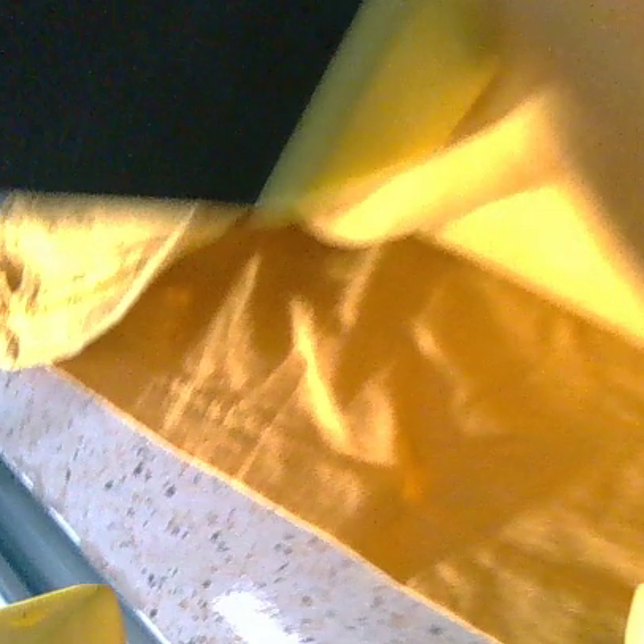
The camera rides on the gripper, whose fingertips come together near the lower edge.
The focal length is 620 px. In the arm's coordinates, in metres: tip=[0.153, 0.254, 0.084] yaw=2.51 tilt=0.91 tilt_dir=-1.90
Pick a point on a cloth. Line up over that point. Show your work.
Cloth: pixel (444, 365)
Going straight down, the gripper lands at: (475, 628)
Error right in the picture ≈ -0.003 m
Error up in the picture ≈ 0.071 m
Picture right, in the arm's axes = (cos(yaw), sin(yaw)) = (cos(2.51), sin(2.51)) = (-0.807, 0.590)
Picture up, in the arm's axes = (-sin(yaw), cos(yaw)) = (-0.590, -0.807)
Move = error right × picture right + error up × picture up = -0.003 × (-0.807, 0.590) + 0.071 × (-0.590, -0.807) = (-0.039, -0.059) m
Goal = tip + move = (0.153, 0.254) + (-0.039, -0.059) = (0.114, 0.195) m
Length of the move = √((-0.039)² + (-0.059)²) = 0.071 m
Lined up to begin with (within 0.02 m)? 0.071 ≥ 0.02, so no
